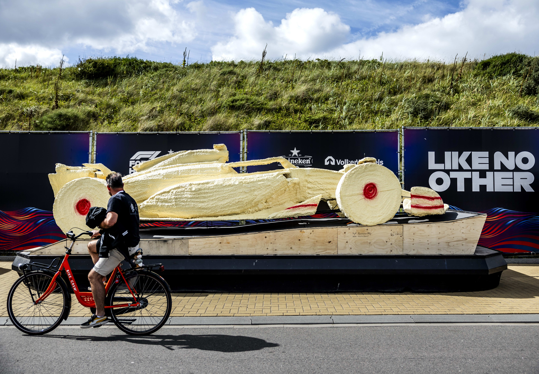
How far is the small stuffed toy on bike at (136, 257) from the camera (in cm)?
352.5
